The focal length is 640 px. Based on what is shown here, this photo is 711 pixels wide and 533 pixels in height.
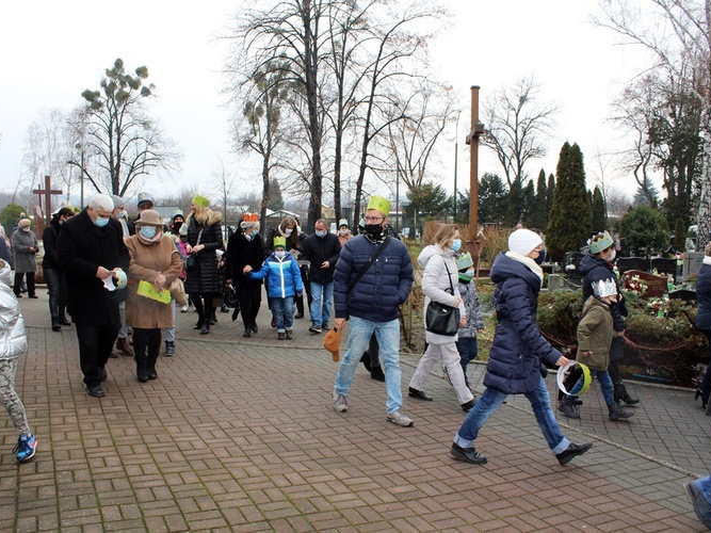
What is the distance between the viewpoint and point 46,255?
32.0ft

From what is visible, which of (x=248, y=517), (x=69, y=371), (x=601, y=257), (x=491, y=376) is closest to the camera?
(x=248, y=517)

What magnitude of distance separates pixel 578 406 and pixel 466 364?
1.18m

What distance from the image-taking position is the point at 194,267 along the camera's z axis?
9.64 metres

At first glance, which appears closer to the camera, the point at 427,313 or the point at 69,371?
the point at 427,313

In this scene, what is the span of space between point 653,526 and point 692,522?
0.28m

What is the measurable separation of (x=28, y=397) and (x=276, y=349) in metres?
3.57

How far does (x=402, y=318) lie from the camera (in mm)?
9427

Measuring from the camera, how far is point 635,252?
1167 inches

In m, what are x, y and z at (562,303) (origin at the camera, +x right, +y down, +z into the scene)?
(2.60, 0.46, 8.08)

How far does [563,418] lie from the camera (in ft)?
19.9

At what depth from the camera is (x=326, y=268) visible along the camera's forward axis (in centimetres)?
1037

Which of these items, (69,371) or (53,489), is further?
(69,371)

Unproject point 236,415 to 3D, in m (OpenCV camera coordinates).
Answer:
(-1.07, 1.33, 5.74)

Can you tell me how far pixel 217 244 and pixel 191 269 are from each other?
54cm

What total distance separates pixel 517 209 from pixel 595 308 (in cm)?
5007

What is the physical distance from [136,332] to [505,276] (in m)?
3.96

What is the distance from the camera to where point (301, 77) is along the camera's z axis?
2434 cm

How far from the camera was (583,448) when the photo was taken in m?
4.69

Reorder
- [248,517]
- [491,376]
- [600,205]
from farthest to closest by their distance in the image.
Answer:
[600,205] → [491,376] → [248,517]

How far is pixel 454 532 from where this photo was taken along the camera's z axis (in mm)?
3638

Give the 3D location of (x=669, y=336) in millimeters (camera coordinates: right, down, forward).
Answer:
(3600, 799, 7337)

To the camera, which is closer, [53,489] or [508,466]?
[53,489]
